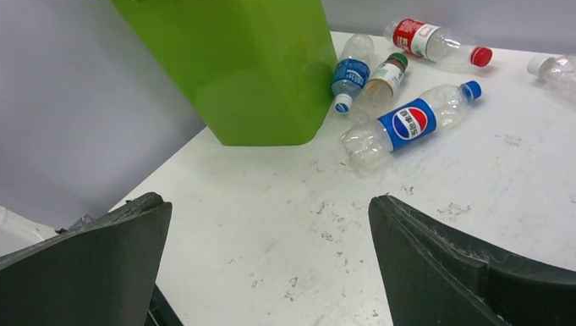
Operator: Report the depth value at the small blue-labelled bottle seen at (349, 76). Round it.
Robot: 68 cm.
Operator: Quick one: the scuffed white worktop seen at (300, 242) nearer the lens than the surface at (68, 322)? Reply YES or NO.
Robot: NO.
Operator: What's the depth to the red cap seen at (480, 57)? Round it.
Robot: 61 cm.
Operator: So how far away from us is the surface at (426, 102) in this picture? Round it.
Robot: 56 cm.
